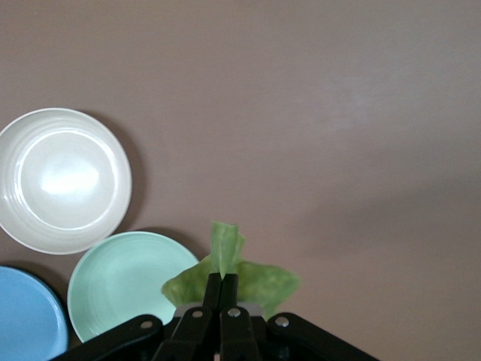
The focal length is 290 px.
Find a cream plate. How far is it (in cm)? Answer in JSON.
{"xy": [65, 178], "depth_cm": 39.4}
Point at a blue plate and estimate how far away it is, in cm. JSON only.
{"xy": [34, 330], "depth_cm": 40.2}
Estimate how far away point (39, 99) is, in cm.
39.3
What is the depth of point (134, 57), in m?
0.390
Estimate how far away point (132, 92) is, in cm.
39.3
